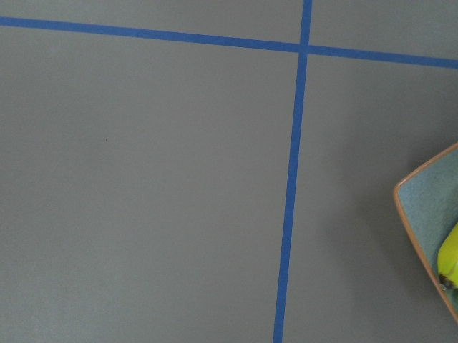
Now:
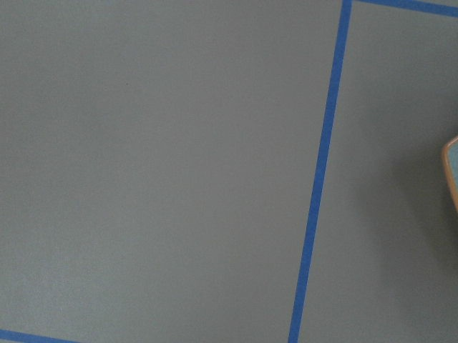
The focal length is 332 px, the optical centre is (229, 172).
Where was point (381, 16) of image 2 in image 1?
[334, 66]
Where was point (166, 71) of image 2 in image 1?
[141, 126]
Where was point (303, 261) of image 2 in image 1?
[278, 297]
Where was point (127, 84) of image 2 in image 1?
[106, 140]
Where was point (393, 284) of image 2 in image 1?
[365, 314]
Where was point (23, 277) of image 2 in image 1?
[14, 327]
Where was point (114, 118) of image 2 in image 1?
[95, 172]
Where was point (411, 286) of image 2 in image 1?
[382, 315]
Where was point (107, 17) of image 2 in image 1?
[86, 81]
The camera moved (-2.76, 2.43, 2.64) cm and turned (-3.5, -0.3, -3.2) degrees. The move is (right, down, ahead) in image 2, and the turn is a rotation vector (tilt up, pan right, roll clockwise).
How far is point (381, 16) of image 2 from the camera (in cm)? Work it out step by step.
In image 1: (334, 66)
Lens distortion: small
Without the rotation = (334, 66) rotated by (3.5, 0.3, 3.2) degrees = (345, 49)
Disparity in x = 345 - 381 = -36 px
Pixels from centre = 345 - 229 = 116 px
Depth = (focal length * move right - pixels from centre * move ahead) / disparity = (332 * (-2.76) - 116 * 2.64) / (-36) = (-916.32 - 306.24) / (-36) = -1222.56 / (-36) = 34.0 cm
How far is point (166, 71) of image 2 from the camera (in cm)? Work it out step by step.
In image 1: (141, 126)
Lens distortion: small
Without the rotation = (141, 126) rotated by (3.5, 0.3, 3.2) degrees = (145, 100)
Disparity in y = 100 - 71 = 29 px
Pixels from centre = 100 - 172 = -72 px
Depth = (focal length * move down - pixels from centre * move ahead) / disparity = (332 * 2.43 - (-72) * 2.64) / 29 = (806.76 - (-190.08)) / 29 = 996.84 / 29 = 34.4 cm
